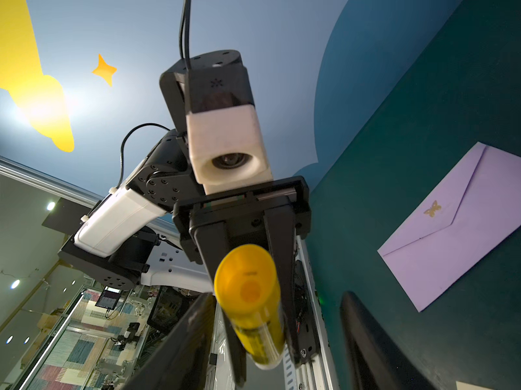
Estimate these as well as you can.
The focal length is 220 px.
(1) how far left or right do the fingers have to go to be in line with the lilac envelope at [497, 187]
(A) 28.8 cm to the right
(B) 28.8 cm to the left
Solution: A
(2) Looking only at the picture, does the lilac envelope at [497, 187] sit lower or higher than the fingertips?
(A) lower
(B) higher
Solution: B
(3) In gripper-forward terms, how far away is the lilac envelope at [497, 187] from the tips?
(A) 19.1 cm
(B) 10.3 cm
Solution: A
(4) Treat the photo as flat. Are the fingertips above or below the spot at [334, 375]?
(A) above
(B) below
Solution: A
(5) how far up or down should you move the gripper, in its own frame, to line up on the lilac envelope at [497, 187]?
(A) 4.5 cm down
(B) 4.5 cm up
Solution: A
